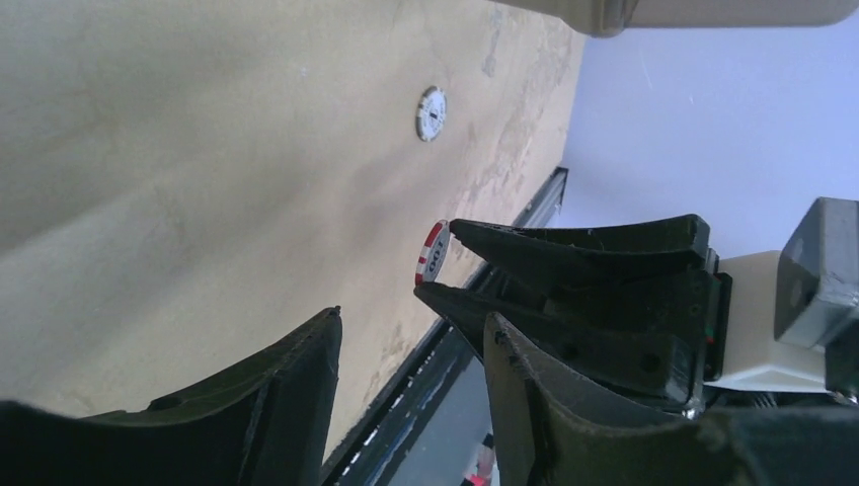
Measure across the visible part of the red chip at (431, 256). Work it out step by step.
Physical size ≈ 3.3 cm
Edge pixels: (423, 282), (444, 219)
Apparent size = sqrt((444 - 423)^2 + (282 - 219)^2) = 66 px
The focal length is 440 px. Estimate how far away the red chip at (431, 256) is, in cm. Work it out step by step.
Depth = focal length * physical size / apparent size = 440 * 3.3 / 66 = 22.0 cm
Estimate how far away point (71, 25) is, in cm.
12.6
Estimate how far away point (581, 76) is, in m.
0.70
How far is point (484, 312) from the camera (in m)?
0.21
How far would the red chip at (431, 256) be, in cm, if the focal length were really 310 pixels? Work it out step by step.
Depth = focal length * physical size / apparent size = 310 * 3.3 / 66 = 15.5 cm
